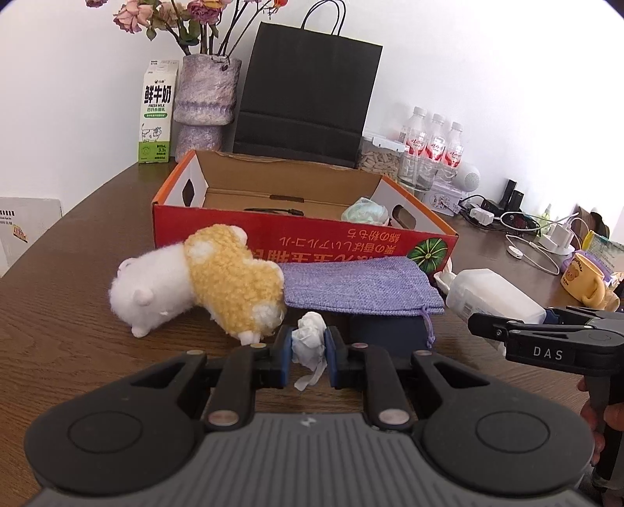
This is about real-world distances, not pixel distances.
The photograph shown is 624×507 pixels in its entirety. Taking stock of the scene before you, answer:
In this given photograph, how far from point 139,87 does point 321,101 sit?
0.445m

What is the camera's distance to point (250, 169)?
0.436 metres

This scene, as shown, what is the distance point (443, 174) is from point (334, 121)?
0.334m

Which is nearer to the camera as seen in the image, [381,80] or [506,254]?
[506,254]

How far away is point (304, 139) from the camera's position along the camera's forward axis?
0.549m

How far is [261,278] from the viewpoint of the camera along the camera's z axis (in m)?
0.188

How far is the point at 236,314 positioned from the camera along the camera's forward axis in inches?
7.02

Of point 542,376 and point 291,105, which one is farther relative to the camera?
point 291,105

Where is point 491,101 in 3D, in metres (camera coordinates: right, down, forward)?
(0.514, -0.452, 0.612)

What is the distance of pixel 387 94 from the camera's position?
605mm

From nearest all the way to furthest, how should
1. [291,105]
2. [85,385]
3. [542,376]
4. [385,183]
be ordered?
1. [85,385]
2. [542,376]
3. [385,183]
4. [291,105]

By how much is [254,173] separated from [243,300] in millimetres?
312

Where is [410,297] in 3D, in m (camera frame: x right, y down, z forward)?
(0.084, 0.030, 0.231)

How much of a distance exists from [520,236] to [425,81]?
49.9 centimetres

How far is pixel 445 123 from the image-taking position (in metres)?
0.633

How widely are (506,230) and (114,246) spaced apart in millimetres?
853

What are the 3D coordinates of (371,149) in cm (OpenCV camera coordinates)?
(12.9, -23.4, 57.3)

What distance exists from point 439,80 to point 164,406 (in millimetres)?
811

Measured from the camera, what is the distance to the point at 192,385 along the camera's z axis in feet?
0.245

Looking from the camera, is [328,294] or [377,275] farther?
[377,275]

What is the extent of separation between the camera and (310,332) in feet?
0.434

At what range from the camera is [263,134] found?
535 millimetres

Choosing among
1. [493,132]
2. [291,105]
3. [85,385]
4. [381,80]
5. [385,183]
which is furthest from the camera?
[493,132]
